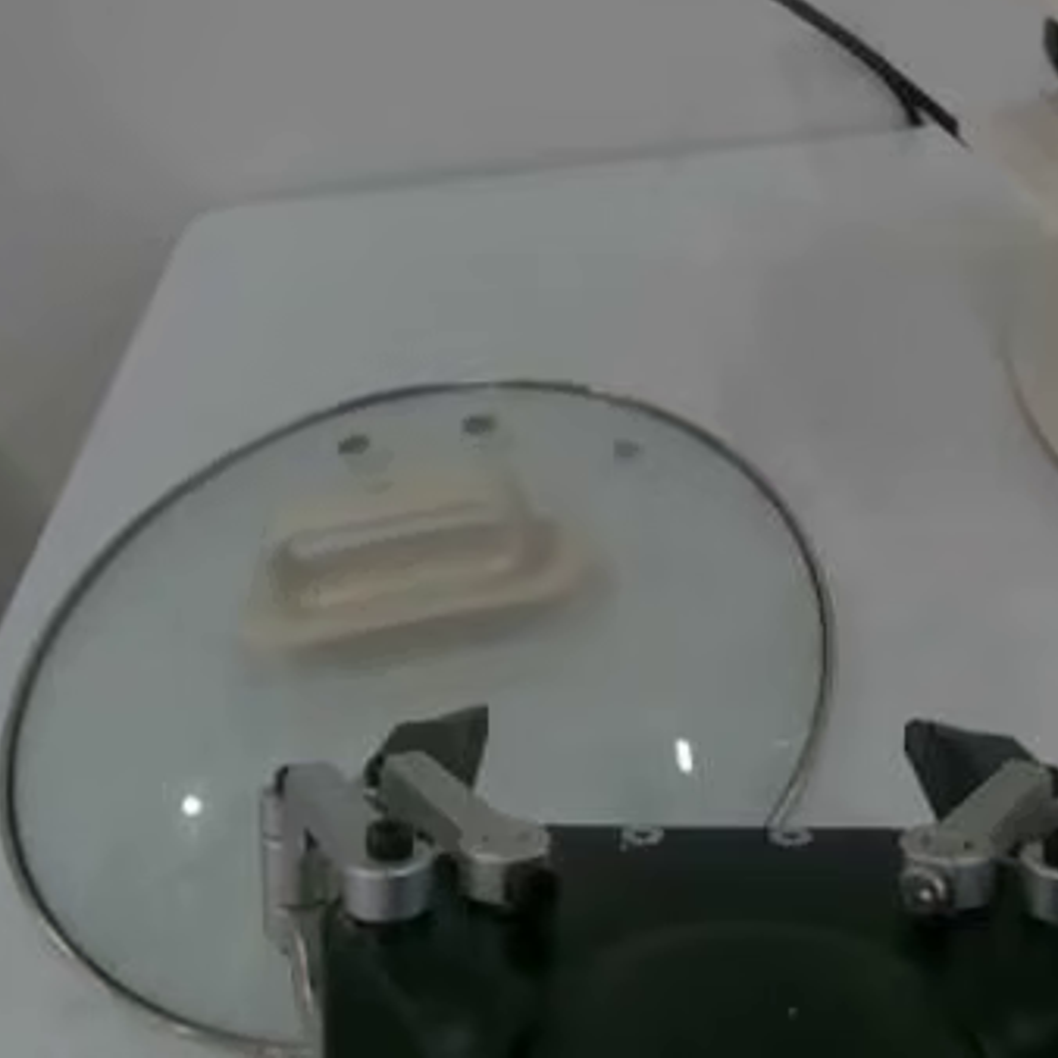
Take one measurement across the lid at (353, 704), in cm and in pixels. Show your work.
Actual size ~ 27.5 cm
Endpoints: (14, 862), (781, 506)
Size in pixels = sqrt((781 - 14)**2 + (862 - 506)**2) = 846 px
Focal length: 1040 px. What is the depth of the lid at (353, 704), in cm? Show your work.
Depth = focal length * actual size / size in pixels = 1040 * 27.5 / 846 = 33.8 cm
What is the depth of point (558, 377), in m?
0.473
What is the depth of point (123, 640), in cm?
36.2
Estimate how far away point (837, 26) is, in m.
0.597
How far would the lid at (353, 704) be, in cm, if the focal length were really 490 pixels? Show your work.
Depth = focal length * actual size / size in pixels = 490 * 27.5 / 846 = 15.9 cm
